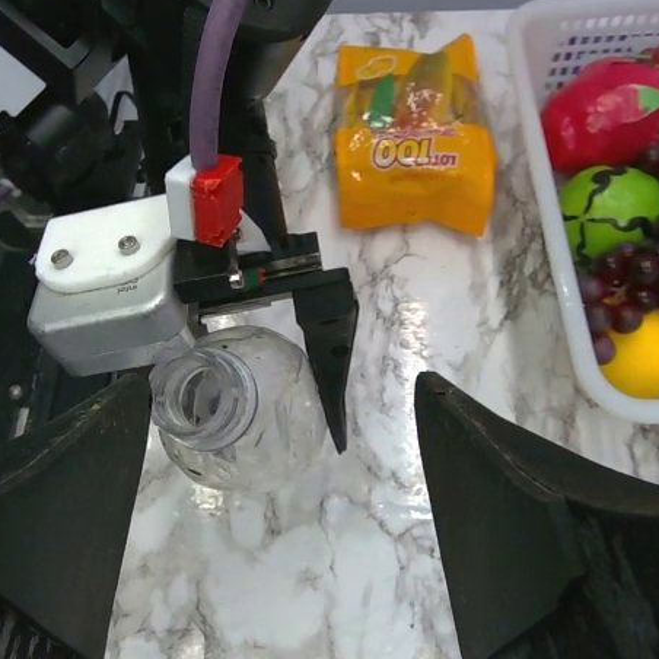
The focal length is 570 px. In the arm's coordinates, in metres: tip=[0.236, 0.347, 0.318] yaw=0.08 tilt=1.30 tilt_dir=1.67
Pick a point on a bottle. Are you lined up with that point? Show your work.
Bottle: at (236, 410)
Where the gripper would land, going straight down: (302, 449)
Error right in the picture ≈ -0.019 m
Error up in the picture ≈ 0.006 m
Picture right, in the arm's axes = (cos(yaw), sin(yaw)) = (cos(0.08), sin(0.08)) = (0.997, 0.080)
Picture up, in the arm's axes = (-sin(yaw), cos(yaw)) = (-0.080, 0.997)
Move = error right × picture right + error up × picture up = -0.019 × (0.997, 0.080) + 0.006 × (-0.080, 0.997) = (-0.019, 0.004) m
Target = tip + move = (0.236, 0.347) + (-0.019, 0.004) = (0.217, 0.351) m
Length of the move = √((-0.019)² + 0.004²) = 0.019 m
Lined up (within 0.02 m)? 0.019 < 0.02, so yes
